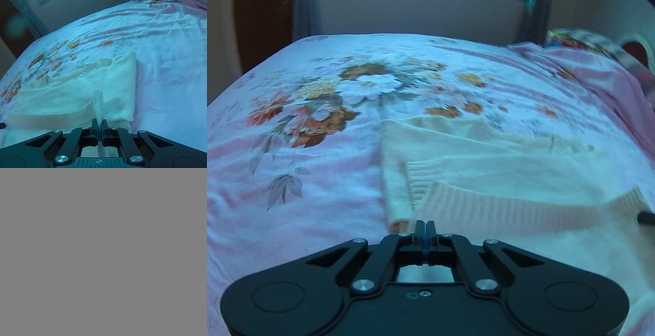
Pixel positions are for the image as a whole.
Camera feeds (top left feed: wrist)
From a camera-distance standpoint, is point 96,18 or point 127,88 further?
point 96,18

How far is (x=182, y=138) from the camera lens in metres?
0.14

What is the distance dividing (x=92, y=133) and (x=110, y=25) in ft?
1.77

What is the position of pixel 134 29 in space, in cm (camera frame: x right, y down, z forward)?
(10.9, -19.4, 41.3)

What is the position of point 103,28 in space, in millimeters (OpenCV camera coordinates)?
(3, -256, 543)

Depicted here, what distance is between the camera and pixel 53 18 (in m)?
1.68

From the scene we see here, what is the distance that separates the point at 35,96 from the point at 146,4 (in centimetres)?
76.6

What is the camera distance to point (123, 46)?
355 millimetres

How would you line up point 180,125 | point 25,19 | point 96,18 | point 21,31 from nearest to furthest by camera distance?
point 180,125
point 96,18
point 25,19
point 21,31

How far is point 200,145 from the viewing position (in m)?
0.12

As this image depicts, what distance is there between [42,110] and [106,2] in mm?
1662

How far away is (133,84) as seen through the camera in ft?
0.75

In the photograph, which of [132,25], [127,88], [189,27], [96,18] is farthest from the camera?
[96,18]

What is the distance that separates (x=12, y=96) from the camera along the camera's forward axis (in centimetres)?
45.9

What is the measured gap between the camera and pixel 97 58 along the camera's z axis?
363mm

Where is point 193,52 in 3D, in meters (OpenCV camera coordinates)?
(0.210, -0.078, 0.237)

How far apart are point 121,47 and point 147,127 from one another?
0.24 m

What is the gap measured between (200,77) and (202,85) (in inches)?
0.85

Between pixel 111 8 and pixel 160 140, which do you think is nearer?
pixel 160 140

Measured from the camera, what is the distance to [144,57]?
28.6 centimetres

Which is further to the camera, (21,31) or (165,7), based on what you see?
(21,31)

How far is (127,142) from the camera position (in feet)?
0.23

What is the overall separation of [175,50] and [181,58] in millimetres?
37
